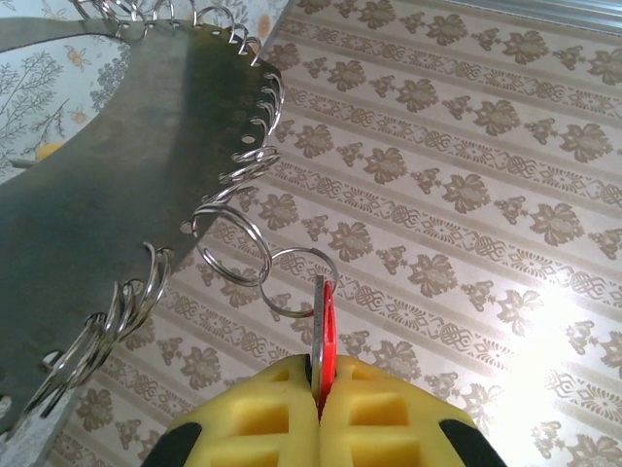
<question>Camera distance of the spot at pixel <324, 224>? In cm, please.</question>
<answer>63.1</answer>
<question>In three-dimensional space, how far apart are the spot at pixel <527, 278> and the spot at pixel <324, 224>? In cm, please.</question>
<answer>31.8</answer>
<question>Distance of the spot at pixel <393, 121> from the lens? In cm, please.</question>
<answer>65.6</answer>
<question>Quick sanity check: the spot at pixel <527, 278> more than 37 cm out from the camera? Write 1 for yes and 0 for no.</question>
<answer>1</answer>
